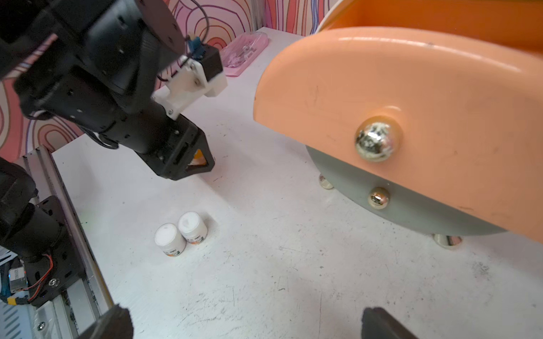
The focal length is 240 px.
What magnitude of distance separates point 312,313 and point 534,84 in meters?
0.253

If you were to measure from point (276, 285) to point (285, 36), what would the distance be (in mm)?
696

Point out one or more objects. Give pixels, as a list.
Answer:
- grey-green drawer [413,210]

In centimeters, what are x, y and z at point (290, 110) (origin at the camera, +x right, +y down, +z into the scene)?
(1.3, -3.9, 17.8)

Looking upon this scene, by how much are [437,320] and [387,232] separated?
0.100 meters

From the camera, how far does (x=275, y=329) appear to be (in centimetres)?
25.9

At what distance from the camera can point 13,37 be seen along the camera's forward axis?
0.151 metres

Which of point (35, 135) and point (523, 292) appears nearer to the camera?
point (523, 292)

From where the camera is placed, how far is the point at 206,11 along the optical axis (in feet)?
2.339

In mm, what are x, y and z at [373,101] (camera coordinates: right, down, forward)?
(53, -33, 135)

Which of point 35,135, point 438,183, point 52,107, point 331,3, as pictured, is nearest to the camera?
point 438,183

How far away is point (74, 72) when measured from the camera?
0.178m

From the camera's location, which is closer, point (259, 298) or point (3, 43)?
point (3, 43)

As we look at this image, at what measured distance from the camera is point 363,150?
0.138 meters

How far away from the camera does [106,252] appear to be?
0.338 metres

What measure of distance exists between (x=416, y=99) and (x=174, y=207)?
1.172 feet

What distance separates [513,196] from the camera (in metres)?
0.122

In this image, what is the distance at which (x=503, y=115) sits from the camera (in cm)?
10.6
